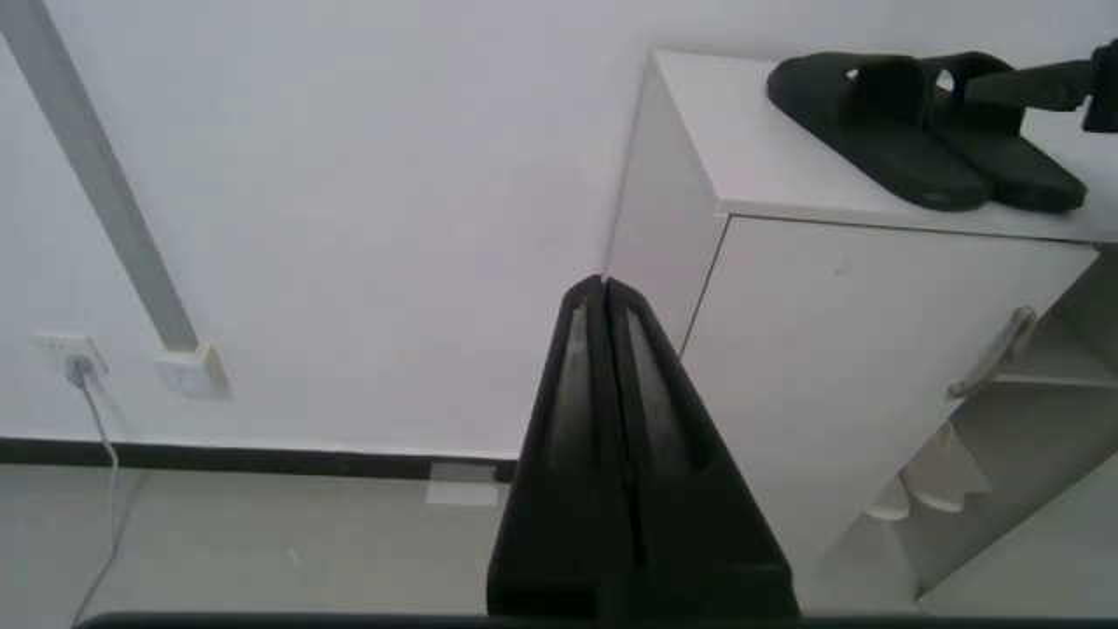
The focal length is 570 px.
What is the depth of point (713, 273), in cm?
39.4
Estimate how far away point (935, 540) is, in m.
0.865
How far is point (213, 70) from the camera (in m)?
0.592
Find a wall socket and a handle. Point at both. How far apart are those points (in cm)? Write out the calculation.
Wall socket: pixel (56, 346), depth ≈ 82.9 cm
Handle: pixel (1007, 350), depth ≈ 45.3 cm
Offset across the image ≈ 110.3 cm
Depth offset = 82.9 − 45.3 = 37.6 cm
Straight-line distance = √(offset across the image² + depth offset²) = √(110.3² + 37.6²) = 116.5 cm
